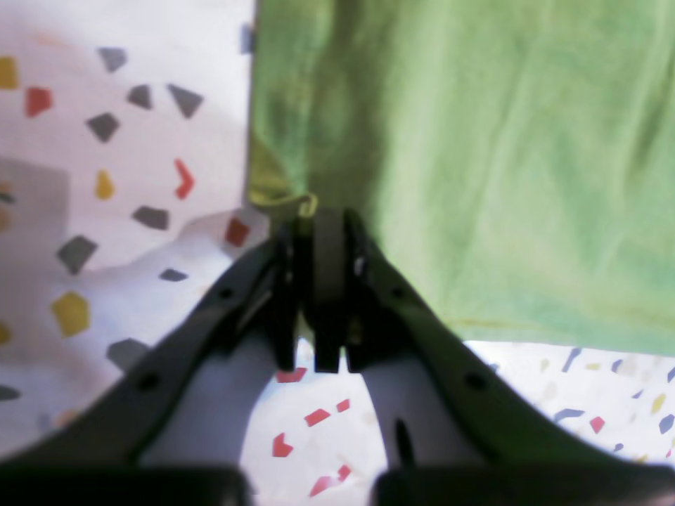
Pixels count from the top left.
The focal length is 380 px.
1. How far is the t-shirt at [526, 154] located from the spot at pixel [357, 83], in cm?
7.1 cm
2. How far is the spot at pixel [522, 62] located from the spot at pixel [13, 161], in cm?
16.6 cm
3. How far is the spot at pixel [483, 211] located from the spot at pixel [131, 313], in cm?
13.2 cm
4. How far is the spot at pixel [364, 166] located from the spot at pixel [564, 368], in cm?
16.4 cm
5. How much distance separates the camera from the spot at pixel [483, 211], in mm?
149 mm
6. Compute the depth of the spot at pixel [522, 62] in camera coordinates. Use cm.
13.9 cm
